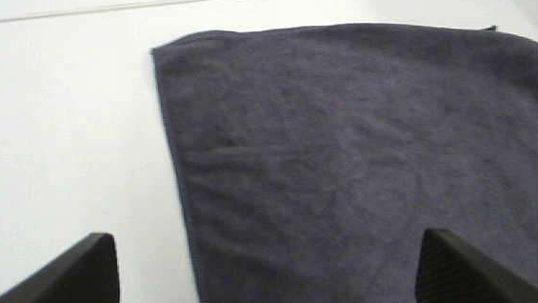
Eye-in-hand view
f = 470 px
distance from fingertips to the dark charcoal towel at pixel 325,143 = 25 cm.
